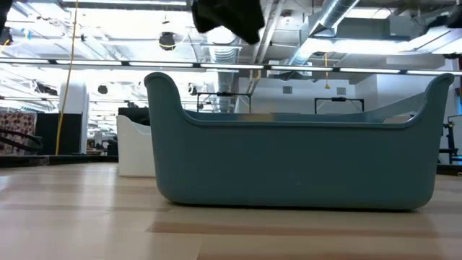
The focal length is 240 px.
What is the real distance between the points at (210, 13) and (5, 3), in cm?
35.4
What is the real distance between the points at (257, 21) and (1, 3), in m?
0.413
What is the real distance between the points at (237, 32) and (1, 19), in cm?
39.3
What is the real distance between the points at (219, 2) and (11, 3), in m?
0.361
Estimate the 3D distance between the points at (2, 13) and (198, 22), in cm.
32.6
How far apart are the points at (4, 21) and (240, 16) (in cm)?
40.3
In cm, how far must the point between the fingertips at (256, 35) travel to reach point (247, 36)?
1.3
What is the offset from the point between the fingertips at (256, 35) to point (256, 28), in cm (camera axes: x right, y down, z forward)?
-0.1, 0.0, -1.4
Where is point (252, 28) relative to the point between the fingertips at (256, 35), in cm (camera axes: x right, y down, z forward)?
-0.5, -0.1, -1.3
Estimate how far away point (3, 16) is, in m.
0.365
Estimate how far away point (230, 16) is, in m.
0.235
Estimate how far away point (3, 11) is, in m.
0.363
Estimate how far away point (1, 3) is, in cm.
35.8
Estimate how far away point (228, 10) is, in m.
0.236
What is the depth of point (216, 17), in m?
0.239
